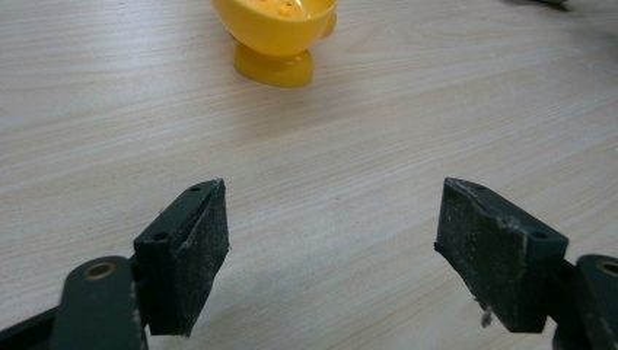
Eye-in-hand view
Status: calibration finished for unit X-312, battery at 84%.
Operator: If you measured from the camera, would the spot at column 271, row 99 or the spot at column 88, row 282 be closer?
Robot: The spot at column 88, row 282 sits closer.
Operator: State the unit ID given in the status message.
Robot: X-312
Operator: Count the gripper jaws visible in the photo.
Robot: There are two gripper jaws.
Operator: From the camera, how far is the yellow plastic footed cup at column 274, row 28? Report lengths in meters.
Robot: It's about 0.145 meters away.
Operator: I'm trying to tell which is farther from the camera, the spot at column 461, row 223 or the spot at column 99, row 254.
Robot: The more distant is the spot at column 99, row 254.
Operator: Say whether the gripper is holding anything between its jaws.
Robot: No, nothing.
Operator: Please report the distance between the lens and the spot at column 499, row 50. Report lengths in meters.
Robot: It's 0.274 meters away.
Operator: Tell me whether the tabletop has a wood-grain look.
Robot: Yes, it does.
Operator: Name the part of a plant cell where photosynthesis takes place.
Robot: The chloroplast
